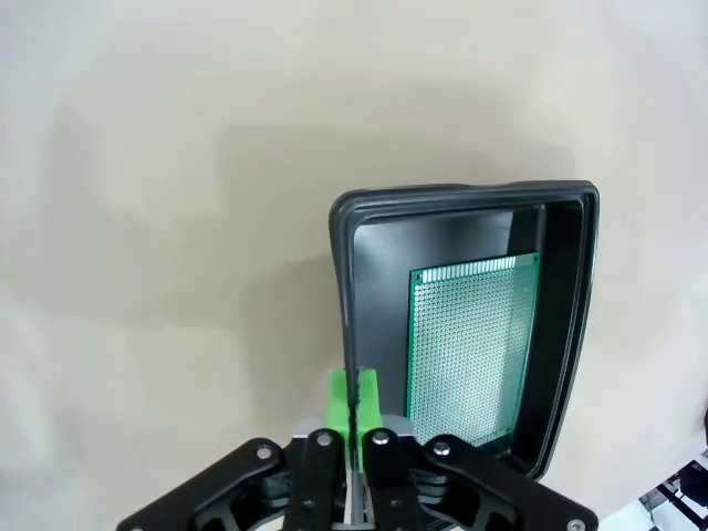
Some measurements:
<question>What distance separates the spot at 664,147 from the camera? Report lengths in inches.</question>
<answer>It's roughly 8.1 inches from the lens.</answer>
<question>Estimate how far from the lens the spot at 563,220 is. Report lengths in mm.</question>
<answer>164 millimetres.</answer>
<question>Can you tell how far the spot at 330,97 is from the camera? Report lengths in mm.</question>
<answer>That's 164 millimetres.</answer>
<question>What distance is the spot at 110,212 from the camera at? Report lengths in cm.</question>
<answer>15.8 centimetres, roughly.</answer>
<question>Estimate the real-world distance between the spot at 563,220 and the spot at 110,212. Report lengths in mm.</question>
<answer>207 millimetres</answer>
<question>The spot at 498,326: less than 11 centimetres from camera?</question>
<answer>No</answer>
